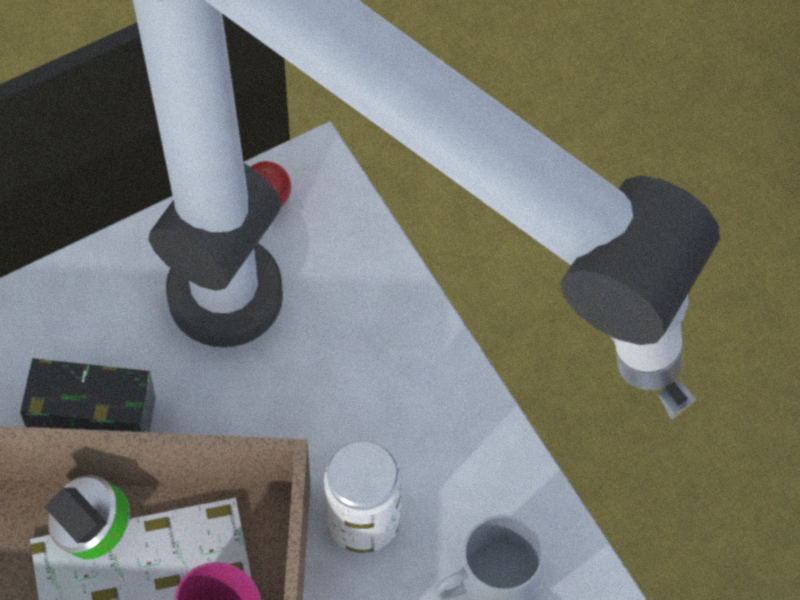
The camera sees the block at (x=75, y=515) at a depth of 2.13 m.
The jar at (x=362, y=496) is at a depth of 2.14 m.
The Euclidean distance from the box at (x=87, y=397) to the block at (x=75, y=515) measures 0.17 m.
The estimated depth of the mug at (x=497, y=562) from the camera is 2.24 m.
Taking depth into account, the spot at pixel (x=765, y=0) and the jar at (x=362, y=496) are 1.88 m apart.
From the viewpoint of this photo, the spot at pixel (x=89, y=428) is 2.27 m away.
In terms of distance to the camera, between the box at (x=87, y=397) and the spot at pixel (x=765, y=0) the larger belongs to the spot at pixel (x=765, y=0).
